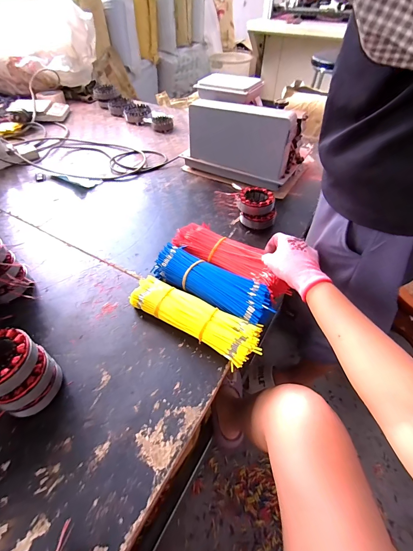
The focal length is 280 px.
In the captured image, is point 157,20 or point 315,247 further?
point 157,20

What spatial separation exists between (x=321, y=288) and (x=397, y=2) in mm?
285

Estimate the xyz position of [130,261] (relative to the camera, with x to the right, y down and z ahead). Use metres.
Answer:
(-0.172, -0.031, 0.634)

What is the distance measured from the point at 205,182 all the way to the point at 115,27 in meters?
1.385

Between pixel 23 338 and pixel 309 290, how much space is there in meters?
0.404

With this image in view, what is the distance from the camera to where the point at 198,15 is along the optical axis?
207.5 centimetres

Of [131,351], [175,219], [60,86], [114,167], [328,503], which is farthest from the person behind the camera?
[60,86]

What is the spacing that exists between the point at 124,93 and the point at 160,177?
121.5cm

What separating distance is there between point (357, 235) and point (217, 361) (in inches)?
11.67

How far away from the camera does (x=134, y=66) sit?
1.714m

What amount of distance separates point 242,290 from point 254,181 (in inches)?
18.04

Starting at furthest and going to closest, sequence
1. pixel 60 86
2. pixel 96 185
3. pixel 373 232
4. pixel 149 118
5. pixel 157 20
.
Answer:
pixel 157 20 → pixel 60 86 → pixel 149 118 → pixel 96 185 → pixel 373 232

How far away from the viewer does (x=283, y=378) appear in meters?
0.928

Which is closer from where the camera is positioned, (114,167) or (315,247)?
(315,247)

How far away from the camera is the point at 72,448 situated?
390 mm

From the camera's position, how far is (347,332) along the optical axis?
1.171ft

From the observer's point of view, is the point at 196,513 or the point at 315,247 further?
the point at 196,513

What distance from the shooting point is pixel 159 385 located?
450mm

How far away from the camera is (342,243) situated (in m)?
0.440

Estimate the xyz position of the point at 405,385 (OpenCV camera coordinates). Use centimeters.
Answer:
(21.2, 11.7, 30.7)

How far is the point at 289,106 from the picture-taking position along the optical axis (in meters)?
1.173

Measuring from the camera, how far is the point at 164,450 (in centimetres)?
38.7

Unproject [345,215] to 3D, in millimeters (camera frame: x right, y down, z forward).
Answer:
(206, -89, 424)
